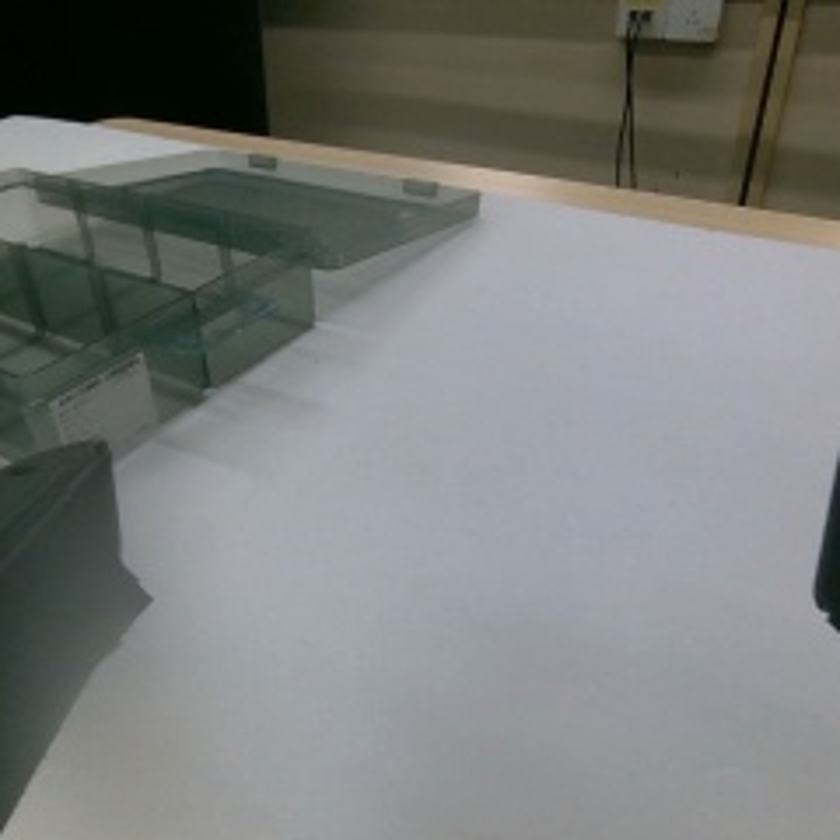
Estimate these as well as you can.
Check this for me: is the white label narrower than 42 millimeters? Yes or no?
yes
Give the horizontal direction the white label has to move in to be centred in the image.
right
